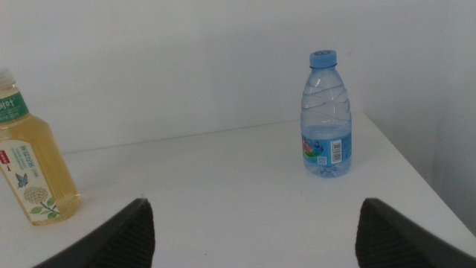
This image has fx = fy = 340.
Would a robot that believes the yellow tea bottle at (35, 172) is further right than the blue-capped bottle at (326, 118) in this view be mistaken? yes
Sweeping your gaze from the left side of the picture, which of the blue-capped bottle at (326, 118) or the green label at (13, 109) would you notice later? the blue-capped bottle
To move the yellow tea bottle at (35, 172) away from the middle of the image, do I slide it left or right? left
